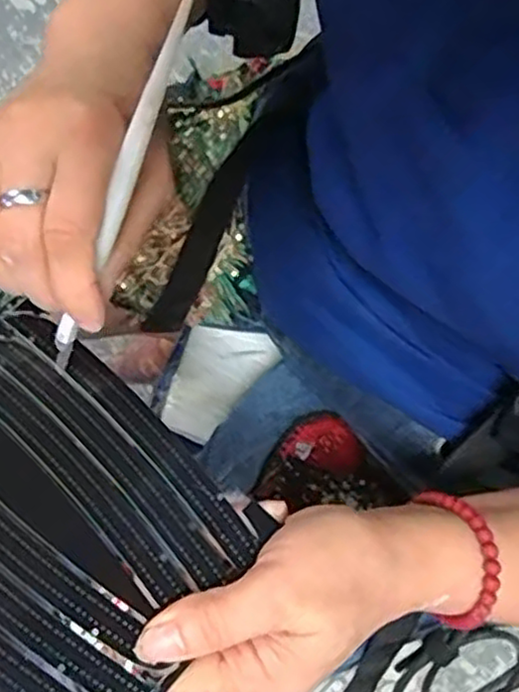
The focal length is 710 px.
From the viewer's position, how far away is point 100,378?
30.2cm

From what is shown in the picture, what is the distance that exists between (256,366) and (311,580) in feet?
1.10

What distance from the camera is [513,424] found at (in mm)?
331

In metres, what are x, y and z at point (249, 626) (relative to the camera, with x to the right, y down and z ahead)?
(-0.004, 0.099, 0.250)

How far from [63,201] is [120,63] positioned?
7.3 cm

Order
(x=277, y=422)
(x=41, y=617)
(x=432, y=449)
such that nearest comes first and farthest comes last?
(x=41, y=617)
(x=432, y=449)
(x=277, y=422)

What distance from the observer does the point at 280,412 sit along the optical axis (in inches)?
18.20

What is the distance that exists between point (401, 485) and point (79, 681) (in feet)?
0.74

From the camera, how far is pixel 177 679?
0.26 m

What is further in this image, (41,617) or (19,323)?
(19,323)

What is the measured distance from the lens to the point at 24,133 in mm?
252

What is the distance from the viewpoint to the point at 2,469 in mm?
585

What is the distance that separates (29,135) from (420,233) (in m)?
0.15

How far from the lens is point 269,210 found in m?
0.41

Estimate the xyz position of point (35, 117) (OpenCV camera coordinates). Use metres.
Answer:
(-0.080, -0.081, 0.250)

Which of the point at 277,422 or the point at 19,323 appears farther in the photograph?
the point at 277,422

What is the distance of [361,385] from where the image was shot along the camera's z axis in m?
0.40

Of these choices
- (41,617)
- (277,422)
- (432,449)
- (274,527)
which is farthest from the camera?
(277,422)

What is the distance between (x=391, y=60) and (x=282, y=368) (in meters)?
0.27

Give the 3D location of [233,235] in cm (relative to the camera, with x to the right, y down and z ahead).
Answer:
(-1.9, -7.5, 49.1)

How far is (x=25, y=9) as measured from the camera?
118.9 centimetres

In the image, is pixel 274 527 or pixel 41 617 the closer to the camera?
pixel 41 617

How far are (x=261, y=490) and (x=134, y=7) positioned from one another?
0.27m
